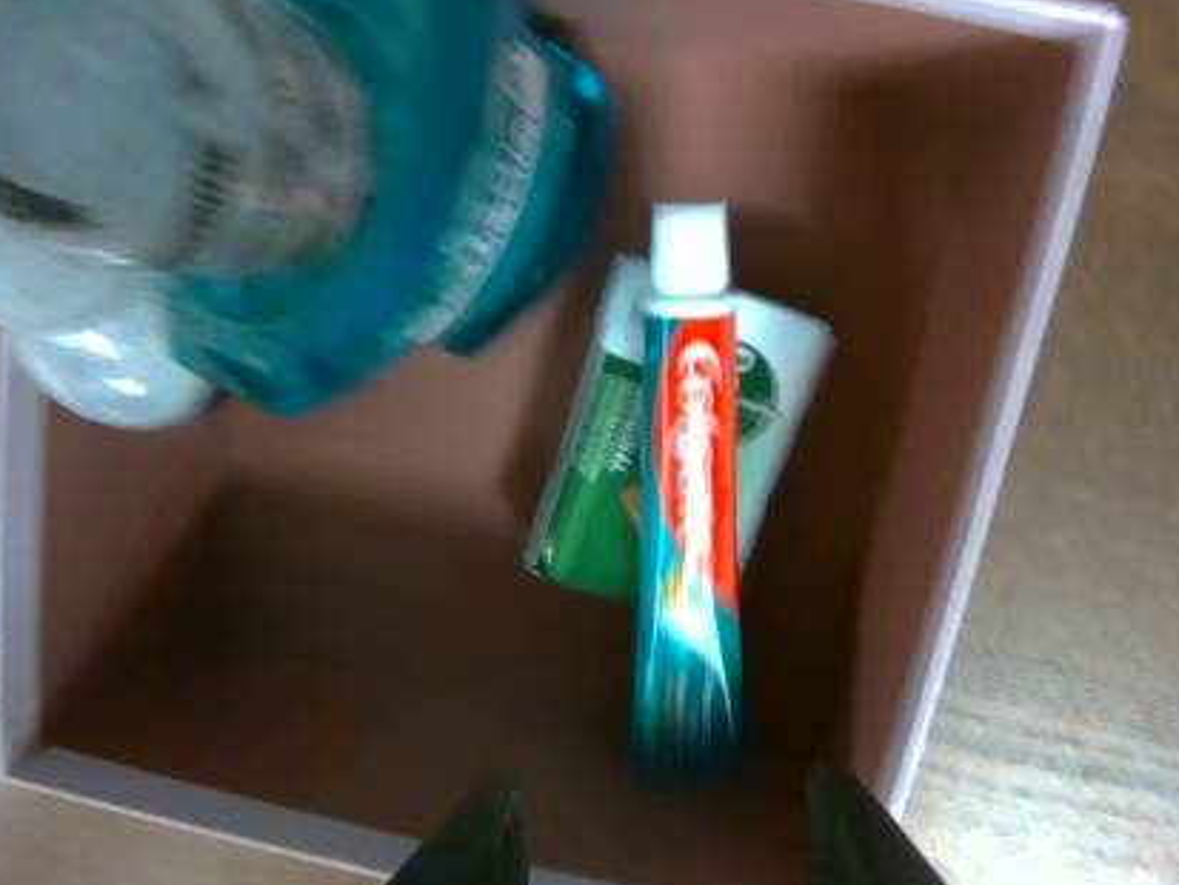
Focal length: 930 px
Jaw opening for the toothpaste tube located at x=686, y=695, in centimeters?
Close to 2.2cm.
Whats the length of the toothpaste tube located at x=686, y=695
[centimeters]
My estimate is 14.1cm.
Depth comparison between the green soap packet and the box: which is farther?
The farther one is the box.
